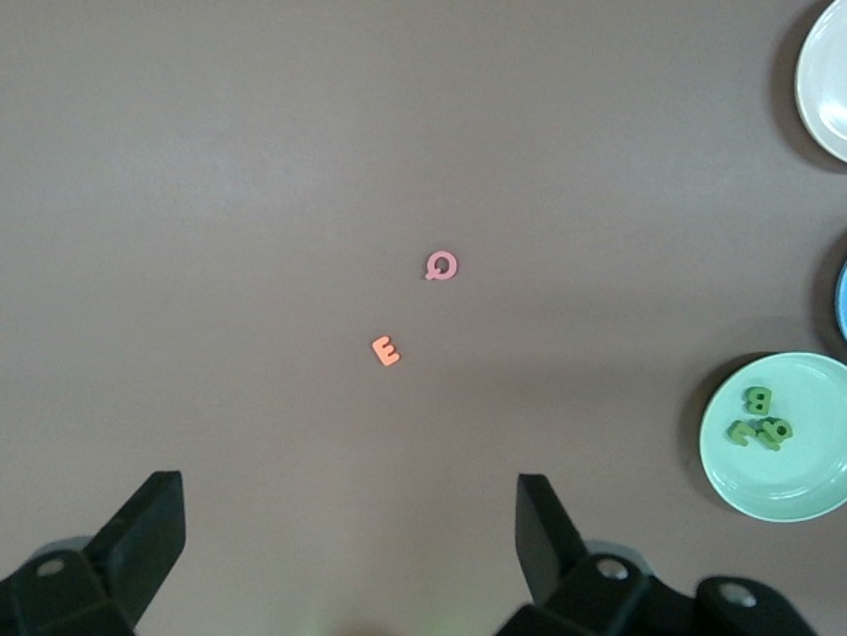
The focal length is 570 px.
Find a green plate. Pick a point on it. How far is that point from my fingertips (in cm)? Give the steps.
Where the fingertips would meet: pixel (349, 505), depth ≈ 16.4 cm
Green plate: pixel (793, 483), depth ≈ 66.1 cm
Ahead = object depth - fingertip depth = 66.1 - 16.4 = 49.7 cm
Right of the fingertips ≈ 49.3 cm
Down from the fingertips ≈ 16.4 cm
Straight-line distance = √(ahead² + right² + down²) = √(49.7² + 49.3² + 16.4²) = 71.9 cm
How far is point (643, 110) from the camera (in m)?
0.62
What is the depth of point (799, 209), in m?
0.63
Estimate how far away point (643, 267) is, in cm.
64.0
